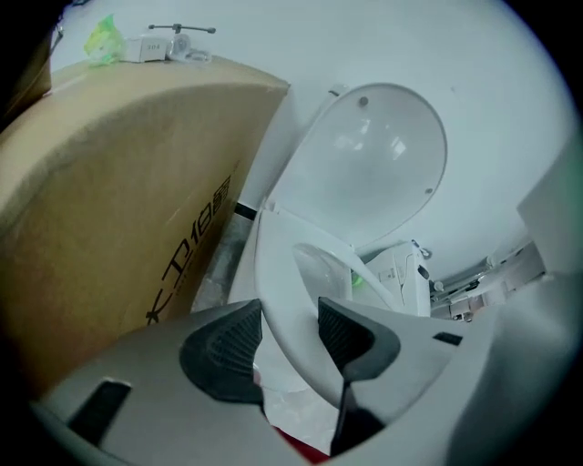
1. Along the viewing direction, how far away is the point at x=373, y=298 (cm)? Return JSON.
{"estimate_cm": 72.8}
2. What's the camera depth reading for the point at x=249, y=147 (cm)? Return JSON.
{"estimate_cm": 31.9}
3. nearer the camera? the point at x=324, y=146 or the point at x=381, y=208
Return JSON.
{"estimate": "point at x=324, y=146"}
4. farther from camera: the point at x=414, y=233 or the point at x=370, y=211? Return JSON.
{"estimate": "point at x=414, y=233"}
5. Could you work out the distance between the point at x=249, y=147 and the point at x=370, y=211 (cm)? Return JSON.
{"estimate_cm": 36.1}
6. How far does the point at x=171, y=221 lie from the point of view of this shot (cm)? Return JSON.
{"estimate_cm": 12.9}
